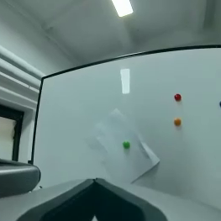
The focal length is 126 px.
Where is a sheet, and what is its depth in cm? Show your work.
Location: (115, 135)
Edges: (99, 122), (141, 176)
Size in pixels = √((141 − 99)² + (176 − 122)²) = 68 px
Real size ≈ 29.9 cm
Depth = focal length × real size ÷ size in pixels = 126 × 29.9 ÷ 68 = 55.4 cm
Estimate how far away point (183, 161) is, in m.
0.427
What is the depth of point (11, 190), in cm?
9.3
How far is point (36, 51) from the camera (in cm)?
186.7
